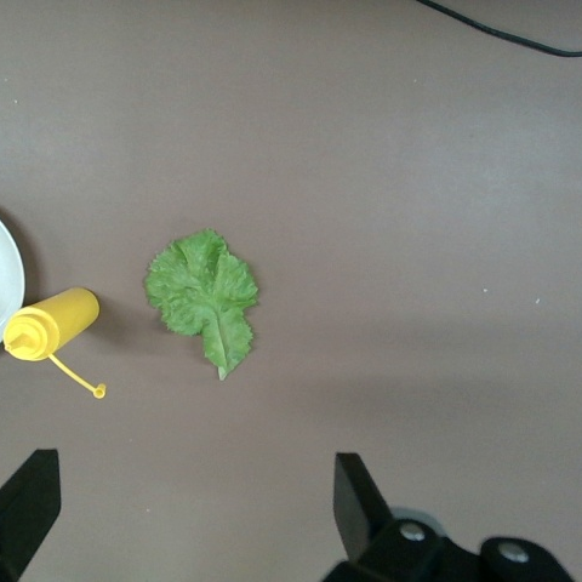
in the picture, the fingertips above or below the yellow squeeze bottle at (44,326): Below
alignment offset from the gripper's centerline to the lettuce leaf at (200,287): Left by 2.1 centimetres, up by 2.3 centimetres
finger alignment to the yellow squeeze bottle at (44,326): Left by 14.5 centimetres, up by 0.4 centimetres
